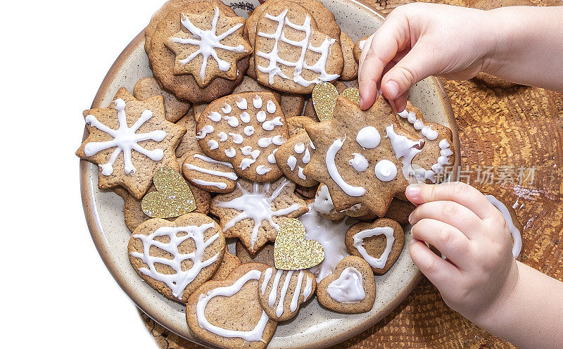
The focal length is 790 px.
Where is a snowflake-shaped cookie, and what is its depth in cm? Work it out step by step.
Pixel: (364, 156)
Edge pixels: (306, 129), (428, 169)
Apparent size = sqrt((428 - 306)^2 + (169 - 129)^2) = 128 px
Physical size ≈ 8.2 cm
Distance from the camera = focal length * physical size / apparent size = 790 * 8.2 / 128 = 50.6 cm
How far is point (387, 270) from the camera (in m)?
0.552
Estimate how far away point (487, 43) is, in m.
0.527
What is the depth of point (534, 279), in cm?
51.6
